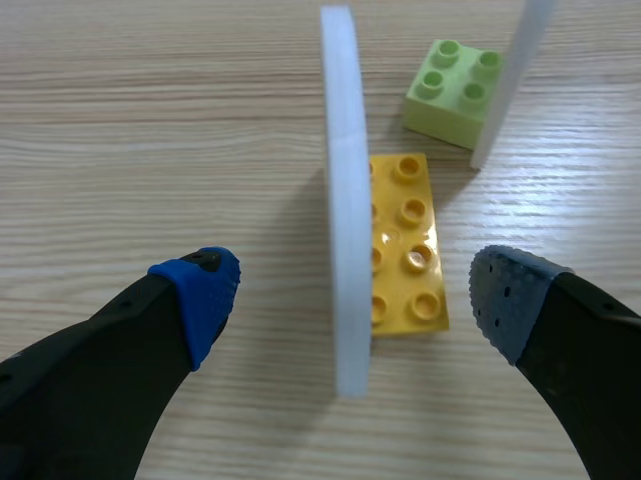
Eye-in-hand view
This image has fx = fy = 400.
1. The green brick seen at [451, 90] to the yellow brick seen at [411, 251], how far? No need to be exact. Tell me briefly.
My estimate is 7 cm.
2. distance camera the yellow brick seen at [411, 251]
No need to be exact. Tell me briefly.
12 cm.
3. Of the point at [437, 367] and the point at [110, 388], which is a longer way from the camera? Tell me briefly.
The farther one is the point at [437, 367].
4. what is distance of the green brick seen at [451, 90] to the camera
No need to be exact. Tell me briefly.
Its depth is about 15 cm.
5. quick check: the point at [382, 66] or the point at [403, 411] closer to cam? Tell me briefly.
The point at [403, 411].
